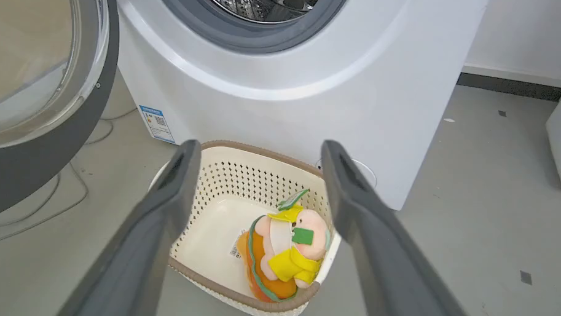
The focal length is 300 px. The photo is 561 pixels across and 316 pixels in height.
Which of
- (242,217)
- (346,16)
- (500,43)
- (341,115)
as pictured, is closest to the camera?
(346,16)

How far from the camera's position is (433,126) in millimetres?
439

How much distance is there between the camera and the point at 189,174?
0.10m

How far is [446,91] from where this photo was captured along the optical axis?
1.285 feet

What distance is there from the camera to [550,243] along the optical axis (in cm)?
58.6

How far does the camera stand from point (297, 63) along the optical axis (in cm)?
45.9

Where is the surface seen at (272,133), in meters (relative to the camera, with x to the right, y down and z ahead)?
(-0.016, -0.047, 0.573)

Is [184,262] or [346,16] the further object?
[184,262]

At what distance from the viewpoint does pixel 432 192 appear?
667 mm

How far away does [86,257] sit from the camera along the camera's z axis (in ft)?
1.91

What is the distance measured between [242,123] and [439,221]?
1.406 ft

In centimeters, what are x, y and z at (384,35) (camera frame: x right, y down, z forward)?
(13.1, -15.4, 38.0)

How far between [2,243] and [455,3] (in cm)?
90.9

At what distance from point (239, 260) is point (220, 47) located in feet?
1.25

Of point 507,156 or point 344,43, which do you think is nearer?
point 344,43

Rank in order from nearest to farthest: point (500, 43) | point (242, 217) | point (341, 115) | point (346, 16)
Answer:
point (346, 16), point (341, 115), point (242, 217), point (500, 43)

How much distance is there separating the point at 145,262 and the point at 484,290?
627 mm

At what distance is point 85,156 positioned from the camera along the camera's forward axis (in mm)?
776

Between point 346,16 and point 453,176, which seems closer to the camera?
point 346,16

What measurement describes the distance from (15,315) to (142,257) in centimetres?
67.9

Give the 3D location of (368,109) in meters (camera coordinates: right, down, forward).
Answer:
(0.129, -0.073, 0.454)

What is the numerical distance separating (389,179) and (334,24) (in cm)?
28.8

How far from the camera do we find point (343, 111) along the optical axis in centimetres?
47.4
